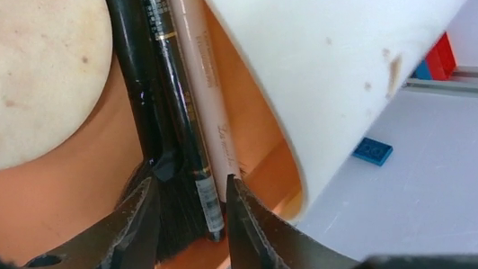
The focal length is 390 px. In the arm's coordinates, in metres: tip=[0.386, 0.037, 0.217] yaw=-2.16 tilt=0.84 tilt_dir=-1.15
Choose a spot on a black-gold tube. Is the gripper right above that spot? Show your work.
Black-gold tube: at (170, 60)
Spot straight below the gripper: (172, 175)
Error right in the image ≈ -0.003 m
Error up in the image ≈ 0.047 m
Image right, in the arm's axes = (cos(yaw), sin(yaw)) = (cos(-2.16), sin(-2.16)) = (-0.556, -0.831)
Image up, in the arm's axes = (-sin(yaw), cos(yaw)) = (0.831, -0.556)
Move = error right · image right + error up · image up = -0.003 · (-0.556, -0.831) + 0.047 · (0.831, -0.556) = (0.041, -0.024) m
Goal = tip + move = (0.386, 0.037) + (0.041, -0.024) = (0.427, 0.013) m
Length of the move = √(0.041² + (-0.024)²) = 0.048 m
Lined up (within 0.02 m)? 0.048 ≥ 0.02, so no
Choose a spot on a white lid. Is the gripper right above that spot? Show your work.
White lid: at (339, 24)
Spot straight below the gripper: (172, 175)
Error right in the image ≈ 0.019 m
Error up in the image ≈ 0.057 m
Image right, in the arm's axes = (cos(yaw), sin(yaw)) = (cos(-2.16), sin(-2.16)) = (-0.556, -0.831)
Image up, in the arm's axes = (-sin(yaw), cos(yaw)) = (0.831, -0.556)
Move = error right · image right + error up · image up = 0.019 · (-0.556, -0.831) + 0.057 · (0.831, -0.556) = (0.037, -0.047) m
Goal = tip + move = (0.386, 0.037) + (0.037, -0.047) = (0.423, -0.010) m
Length of the move = √(0.037² + (-0.047)²) = 0.060 m
Lined up (within 0.02 m)? 0.060 ≥ 0.02, so no
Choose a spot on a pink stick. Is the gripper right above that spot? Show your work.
Pink stick: at (206, 78)
Spot straight below the gripper: (172, 175)
Error right in the image ≈ 0.012 m
Error up in the image ≈ 0.040 m
Image right, in the arm's axes = (cos(yaw), sin(yaw)) = (cos(-2.16), sin(-2.16)) = (-0.556, -0.831)
Image up, in the arm's axes = (-sin(yaw), cos(yaw)) = (0.831, -0.556)
Move = error right · image right + error up · image up = 0.012 · (-0.556, -0.831) + 0.040 · (0.831, -0.556) = (0.027, -0.032) m
Goal = tip + move = (0.386, 0.037) + (0.027, -0.032) = (0.413, 0.005) m
Length of the move = √(0.027² + (-0.032)²) = 0.042 m
Lined up (within 0.02 m)? 0.042 ≥ 0.02, so no
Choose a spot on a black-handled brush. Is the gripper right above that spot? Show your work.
Black-handled brush: at (128, 60)
Spot straight below the gripper: (172, 175)
Error right in the image ≈ -0.019 m
Error up in the image ≈ 0.048 m
Image right, in the arm's axes = (cos(yaw), sin(yaw)) = (cos(-2.16), sin(-2.16)) = (-0.556, -0.831)
Image up, in the arm's axes = (-sin(yaw), cos(yaw)) = (0.831, -0.556)
Move = error right · image right + error up · image up = -0.019 · (-0.556, -0.831) + 0.048 · (0.831, -0.556) = (0.050, -0.011) m
Goal = tip + move = (0.386, 0.037) + (0.050, -0.011) = (0.436, 0.026) m
Length of the move = √(0.050² + (-0.011)²) = 0.051 m
Lined up (within 0.02 m)? 0.051 ≥ 0.02, so no
